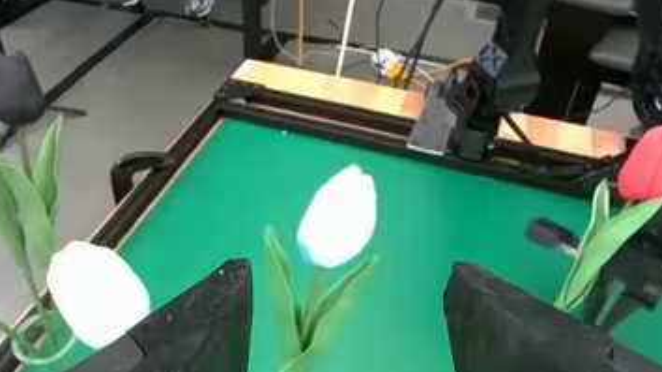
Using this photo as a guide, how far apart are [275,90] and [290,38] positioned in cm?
198.2

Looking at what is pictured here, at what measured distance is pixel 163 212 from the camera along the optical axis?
2.395 feet

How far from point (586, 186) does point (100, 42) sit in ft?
8.364

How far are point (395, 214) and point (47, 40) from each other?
8.524 ft

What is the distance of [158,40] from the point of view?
2838 mm

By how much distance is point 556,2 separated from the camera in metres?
0.970

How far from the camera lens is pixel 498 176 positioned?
0.816 m

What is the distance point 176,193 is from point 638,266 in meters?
0.513

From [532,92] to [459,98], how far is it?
9.0cm

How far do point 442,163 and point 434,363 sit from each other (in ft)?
1.033

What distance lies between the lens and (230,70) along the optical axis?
8.711ft

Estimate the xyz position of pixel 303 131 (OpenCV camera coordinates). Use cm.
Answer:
(-4.0, -7.7, 86.8)

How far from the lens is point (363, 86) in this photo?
3.163 feet

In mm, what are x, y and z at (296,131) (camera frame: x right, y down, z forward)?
(-51, -78, 870)

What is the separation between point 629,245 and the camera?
51.2cm

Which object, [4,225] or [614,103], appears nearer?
[4,225]

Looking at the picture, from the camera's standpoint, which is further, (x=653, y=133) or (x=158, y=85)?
(x=158, y=85)

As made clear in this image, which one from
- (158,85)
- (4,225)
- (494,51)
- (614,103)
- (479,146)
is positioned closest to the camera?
(4,225)

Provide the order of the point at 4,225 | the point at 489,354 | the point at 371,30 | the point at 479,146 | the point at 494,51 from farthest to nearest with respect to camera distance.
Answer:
the point at 371,30 → the point at 479,146 → the point at 494,51 → the point at 4,225 → the point at 489,354

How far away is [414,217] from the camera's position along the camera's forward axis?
2.456 feet

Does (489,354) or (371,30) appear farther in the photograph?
(371,30)

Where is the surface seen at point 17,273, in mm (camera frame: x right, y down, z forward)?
(-930, 261, 1729)

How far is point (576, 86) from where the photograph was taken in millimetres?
1033
